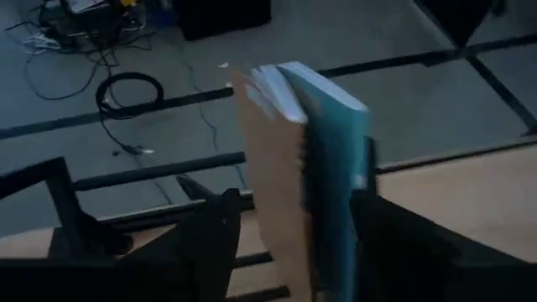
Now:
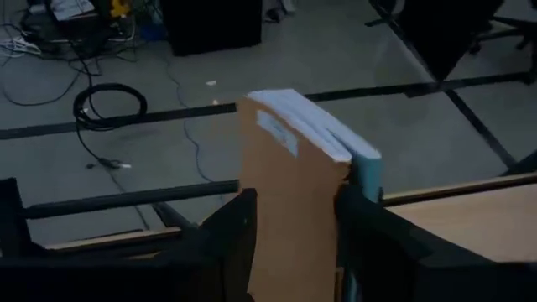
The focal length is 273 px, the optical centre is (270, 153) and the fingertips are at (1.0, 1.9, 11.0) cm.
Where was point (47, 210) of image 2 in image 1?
[92, 184]
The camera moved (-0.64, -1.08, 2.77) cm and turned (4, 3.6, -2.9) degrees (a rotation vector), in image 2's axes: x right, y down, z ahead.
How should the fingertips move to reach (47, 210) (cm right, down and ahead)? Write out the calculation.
In image 1: (92, 184)
Lens distortion: small
With the camera's turn undone = (92, 184) rotated by (-4, -3.6, 2.9) degrees = (63, 195)
Parallax in x = 63 - 47 = 16 px
Pixels from centre = 63 - 270 = -207 px
Depth = (focal length * move right - pixels from centre * move ahead) / parallax = (273 * (-0.64) - (-207) * 2.77) / 16 = (-174.72 - (-573.39)) / 16 = 398.67 / 16 = 24.9 cm
Right of the camera ~ -20.7 cm
Down from the camera ~ 5.3 cm
Offset = (right, down, depth) - fingertips = (-20.7, 5.3, 24.9) - (1.0, 1.9, 11.0) = (-21.7, 3.4, 13.9) cm
If I closed now, would that point be between the fingertips? no
